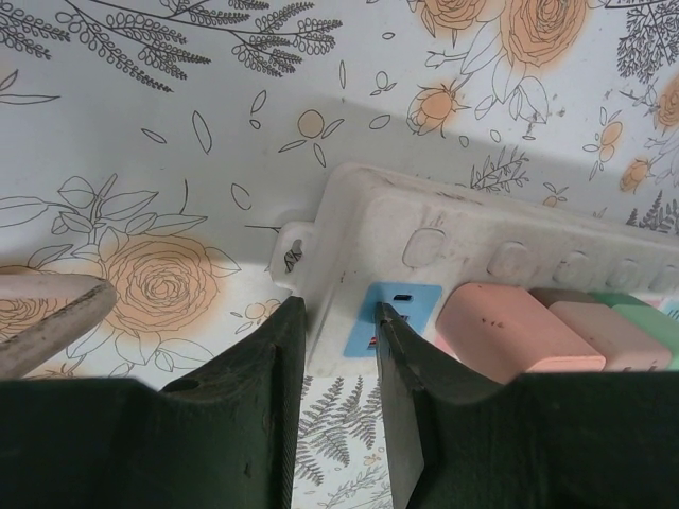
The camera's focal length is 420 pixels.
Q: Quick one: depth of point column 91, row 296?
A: Roughly 12.4 centimetres.
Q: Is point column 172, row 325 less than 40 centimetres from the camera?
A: yes
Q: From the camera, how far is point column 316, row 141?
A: Point column 316, row 141 sits about 14.2 centimetres away.
